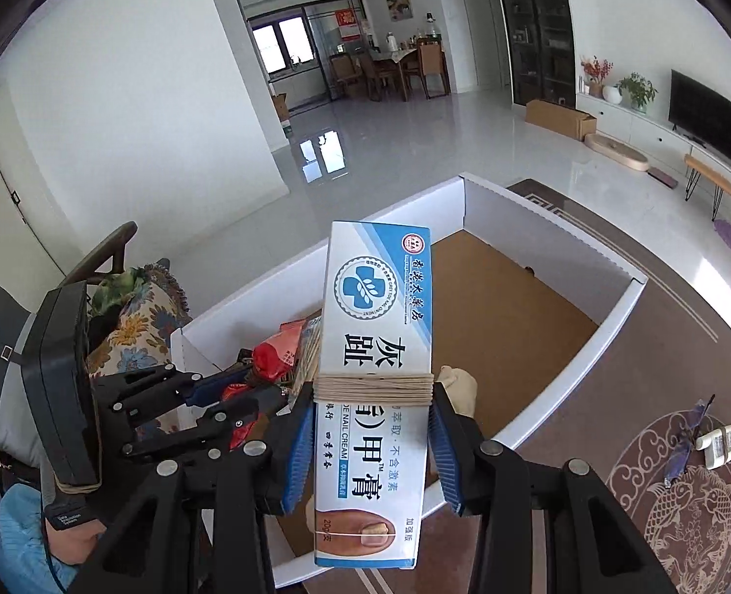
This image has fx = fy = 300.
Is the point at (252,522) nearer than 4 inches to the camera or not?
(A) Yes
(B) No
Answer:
A
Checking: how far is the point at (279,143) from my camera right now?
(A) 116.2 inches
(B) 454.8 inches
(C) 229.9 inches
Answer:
A
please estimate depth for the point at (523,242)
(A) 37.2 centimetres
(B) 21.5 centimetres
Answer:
A
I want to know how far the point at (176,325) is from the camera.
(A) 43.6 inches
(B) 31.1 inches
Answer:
B
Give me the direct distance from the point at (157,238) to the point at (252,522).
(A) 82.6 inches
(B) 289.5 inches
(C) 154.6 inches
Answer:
A
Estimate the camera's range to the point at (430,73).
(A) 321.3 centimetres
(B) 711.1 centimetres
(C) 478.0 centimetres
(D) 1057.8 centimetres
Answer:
A
